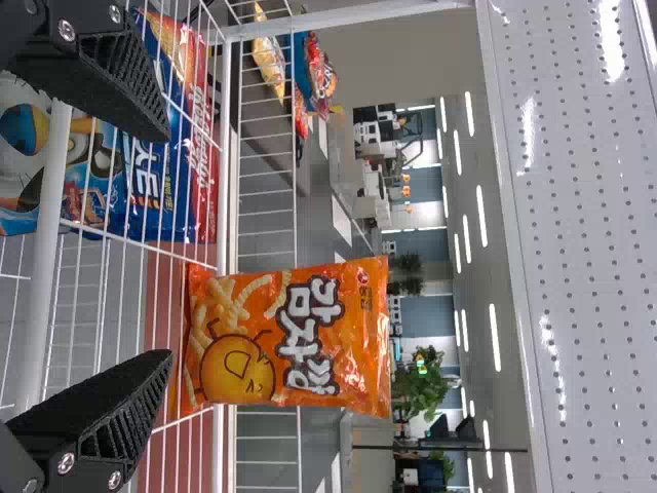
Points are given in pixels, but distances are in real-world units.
The distance of the spot at (190, 31) from the spot at (619, 188) is about 52.4cm.
The camera sees the spot at (285, 395) at a depth of 39.5cm.
The camera sees the spot at (619, 188) at a depth of 41.6cm.
The distance from the camera to the spot at (625, 108) is 43.5cm.
Relative to the camera, the spot at (351, 99) sits at a depth of 239.1cm.
The spot at (532, 359) is at a depth of 39.5cm.
The spot at (364, 394) appears at a camera distance of 40.0cm.
